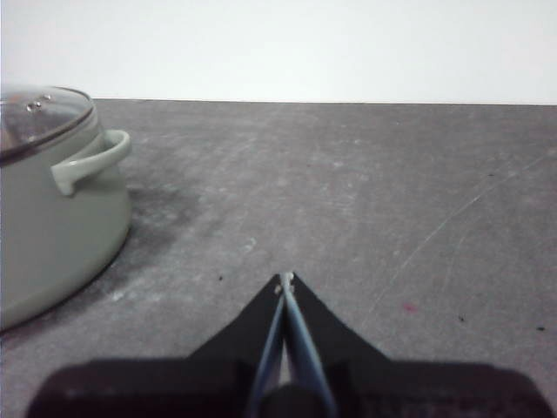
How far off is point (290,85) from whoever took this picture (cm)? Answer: I'd estimate 77.4 centimetres.
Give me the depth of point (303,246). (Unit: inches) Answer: It's roughly 14.9 inches from the lens.
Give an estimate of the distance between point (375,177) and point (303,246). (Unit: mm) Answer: That's roughly 164 millimetres.
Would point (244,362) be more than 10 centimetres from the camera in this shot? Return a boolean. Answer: False
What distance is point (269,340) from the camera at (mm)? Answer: Close to 90 millimetres.
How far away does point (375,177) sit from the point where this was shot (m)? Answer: Roughly 0.488 metres.
